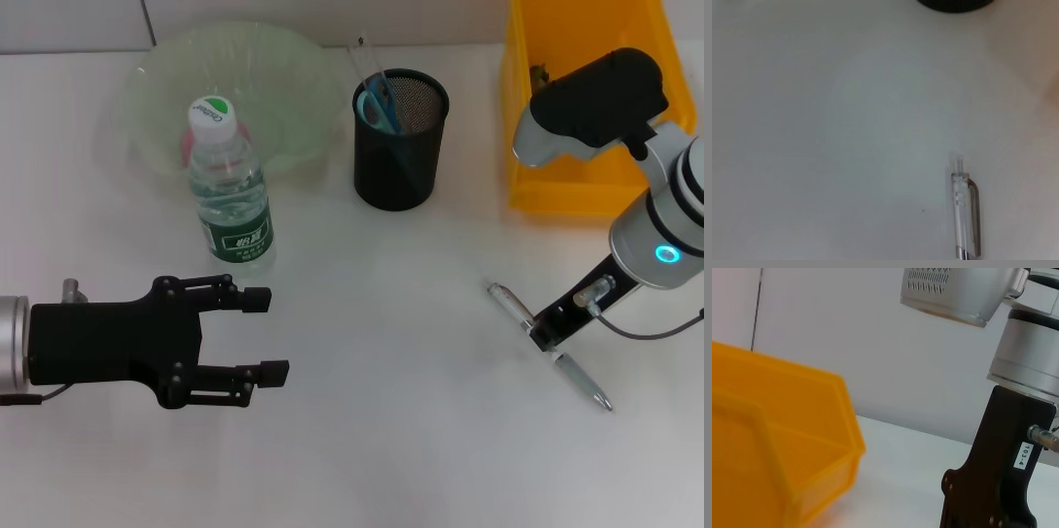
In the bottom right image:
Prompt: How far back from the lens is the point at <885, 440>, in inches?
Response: Around 30.4 inches.

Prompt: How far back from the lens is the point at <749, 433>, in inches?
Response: Around 16.4 inches.

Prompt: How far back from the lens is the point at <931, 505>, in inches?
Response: Around 23.3 inches.

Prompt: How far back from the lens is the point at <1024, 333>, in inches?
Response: Around 14.0 inches.

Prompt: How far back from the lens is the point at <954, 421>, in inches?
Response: Around 33.9 inches.

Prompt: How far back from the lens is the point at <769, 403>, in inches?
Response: Around 21.7 inches.

